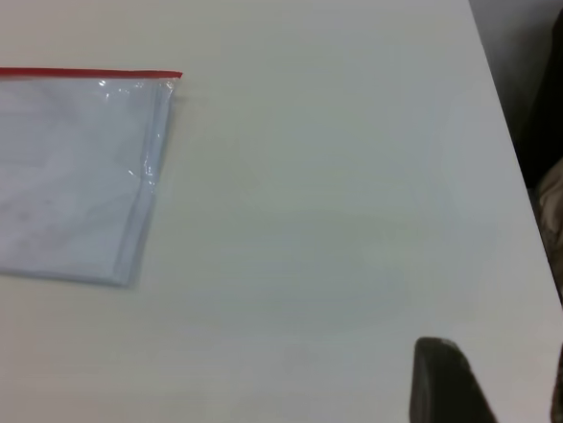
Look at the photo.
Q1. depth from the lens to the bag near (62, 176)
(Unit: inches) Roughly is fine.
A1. 22

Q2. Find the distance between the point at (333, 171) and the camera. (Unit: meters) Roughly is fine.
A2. 0.59

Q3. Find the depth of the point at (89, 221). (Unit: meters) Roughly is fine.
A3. 0.54

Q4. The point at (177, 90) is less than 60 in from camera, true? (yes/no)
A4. Yes.

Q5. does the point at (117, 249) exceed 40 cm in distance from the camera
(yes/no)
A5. Yes.

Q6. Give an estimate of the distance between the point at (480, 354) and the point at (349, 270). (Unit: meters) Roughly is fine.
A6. 0.13

